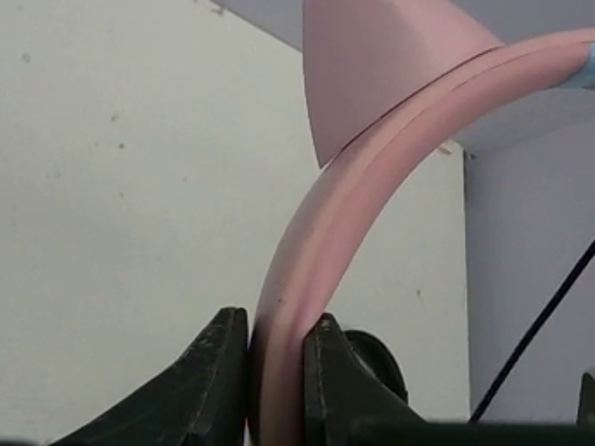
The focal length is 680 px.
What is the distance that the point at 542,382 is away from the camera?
2.832 feet

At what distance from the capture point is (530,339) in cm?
87.4

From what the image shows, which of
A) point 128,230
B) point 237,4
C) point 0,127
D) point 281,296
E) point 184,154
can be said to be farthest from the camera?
point 237,4

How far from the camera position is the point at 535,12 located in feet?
2.440

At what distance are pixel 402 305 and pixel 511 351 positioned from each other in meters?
0.196

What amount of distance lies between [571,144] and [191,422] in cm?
95.0

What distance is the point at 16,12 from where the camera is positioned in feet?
1.915

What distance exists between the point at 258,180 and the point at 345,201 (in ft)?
1.961

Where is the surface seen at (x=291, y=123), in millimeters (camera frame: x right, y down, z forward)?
(-7, -113, 778)

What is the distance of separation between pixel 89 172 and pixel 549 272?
0.619 m

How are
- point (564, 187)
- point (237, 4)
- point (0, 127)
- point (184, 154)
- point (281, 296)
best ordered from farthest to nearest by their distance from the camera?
point (564, 187), point (237, 4), point (184, 154), point (0, 127), point (281, 296)

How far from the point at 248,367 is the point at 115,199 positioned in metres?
0.495

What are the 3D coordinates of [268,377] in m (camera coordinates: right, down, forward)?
(-0.005, 0.029, 0.127)

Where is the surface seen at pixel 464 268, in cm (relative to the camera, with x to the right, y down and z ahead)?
(23.4, 6.4, 94.3)

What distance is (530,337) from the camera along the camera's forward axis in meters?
0.874

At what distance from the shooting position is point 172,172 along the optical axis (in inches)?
25.60

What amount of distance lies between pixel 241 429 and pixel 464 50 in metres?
0.086

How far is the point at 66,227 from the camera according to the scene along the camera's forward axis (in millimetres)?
564

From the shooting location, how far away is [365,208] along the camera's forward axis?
130mm

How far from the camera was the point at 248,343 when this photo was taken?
0.433 ft

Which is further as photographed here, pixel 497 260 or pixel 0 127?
pixel 497 260

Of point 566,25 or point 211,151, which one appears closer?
point 211,151

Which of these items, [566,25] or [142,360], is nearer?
[142,360]
